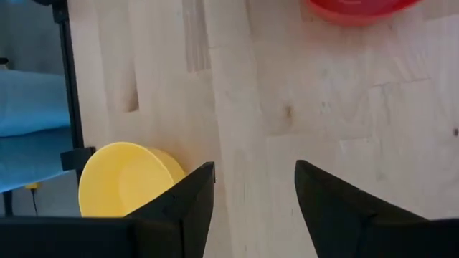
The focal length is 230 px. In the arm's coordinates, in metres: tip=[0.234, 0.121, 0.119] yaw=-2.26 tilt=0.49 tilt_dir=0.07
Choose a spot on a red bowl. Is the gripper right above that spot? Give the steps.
Red bowl: at (345, 14)
Going straight down, the gripper lands at: (285, 149)
Offset right in the image ≈ 0.050 m
Offset up in the image ≈ 0.112 m
Image right, in the arm's axes = (cos(yaw), sin(yaw)) = (cos(-2.26), sin(-2.26)) = (-0.636, -0.772)
Image up, in the arm's axes = (-sin(yaw), cos(yaw)) = (0.772, -0.636)
Move = offset right * image right + offset up * image up = 0.050 * (-0.636, -0.772) + 0.112 * (0.772, -0.636) = (0.055, -0.110) m
Goal = tip + move = (0.234, 0.121) + (0.055, -0.110) = (0.289, 0.011) m
Distance to move = sqrt(0.055^2 + (-0.110)^2) = 0.123 m
Lined up (within 0.02 m)? 0.123 >= 0.02, so no
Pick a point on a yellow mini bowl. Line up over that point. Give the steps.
Yellow mini bowl: at (131, 172)
Going straight down, the gripper lands at: (285, 149)
Offset right in the image ≈ -0.177 m
Offset up in the image ≈ -0.032 m
Image right, in the arm's axes = (cos(yaw), sin(yaw)) = (cos(-2.26), sin(-2.26)) = (-0.636, -0.772)
Image up, in the arm's axes = (-sin(yaw), cos(yaw)) = (0.772, -0.636)
Move = offset right * image right + offset up * image up = -0.177 * (-0.636, -0.772) + (-0.032) * (0.772, -0.636) = (0.088, 0.157) m
Goal = tip + move = (0.234, 0.121) + (0.088, 0.157) = (0.322, 0.278) m
Distance to move = sqrt(0.088^2 + 0.157^2) = 0.180 m
Lined up before moving (within 0.02 m)? 0.180 >= 0.02, so no
